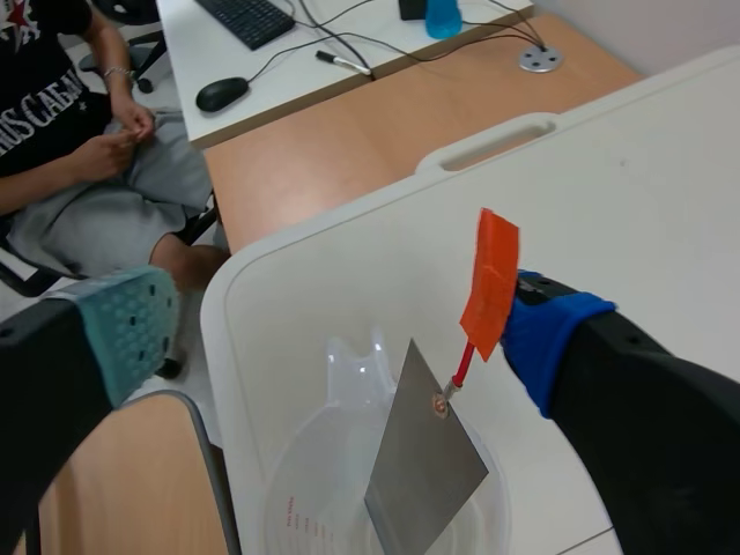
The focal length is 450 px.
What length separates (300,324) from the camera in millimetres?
314

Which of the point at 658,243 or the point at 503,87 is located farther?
the point at 503,87

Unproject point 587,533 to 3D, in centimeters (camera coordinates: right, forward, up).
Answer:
(10.5, 22.2, -12.9)

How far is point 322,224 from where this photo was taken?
35.6cm

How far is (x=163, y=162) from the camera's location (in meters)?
1.039

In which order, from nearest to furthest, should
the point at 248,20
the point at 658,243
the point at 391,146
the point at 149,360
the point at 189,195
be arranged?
the point at 149,360, the point at 658,243, the point at 391,146, the point at 248,20, the point at 189,195

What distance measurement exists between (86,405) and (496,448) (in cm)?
21.4

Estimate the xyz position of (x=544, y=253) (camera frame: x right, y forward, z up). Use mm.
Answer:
(115, 311, 14)

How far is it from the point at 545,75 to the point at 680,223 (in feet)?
1.695

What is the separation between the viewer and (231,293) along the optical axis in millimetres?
337

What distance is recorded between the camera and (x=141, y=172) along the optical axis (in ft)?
3.410

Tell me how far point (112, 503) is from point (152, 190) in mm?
764

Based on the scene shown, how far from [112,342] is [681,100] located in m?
0.433

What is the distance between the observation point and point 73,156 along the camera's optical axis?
896mm

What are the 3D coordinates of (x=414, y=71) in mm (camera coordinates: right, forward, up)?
(66, 795, 359)

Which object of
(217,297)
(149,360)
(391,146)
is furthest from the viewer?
(391,146)

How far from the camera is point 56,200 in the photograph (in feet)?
3.075

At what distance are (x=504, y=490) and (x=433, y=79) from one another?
700mm

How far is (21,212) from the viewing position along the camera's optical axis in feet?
3.085

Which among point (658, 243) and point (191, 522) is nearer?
point (658, 243)

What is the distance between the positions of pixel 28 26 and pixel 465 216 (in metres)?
1.002

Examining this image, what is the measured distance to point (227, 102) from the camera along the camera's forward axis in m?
0.821
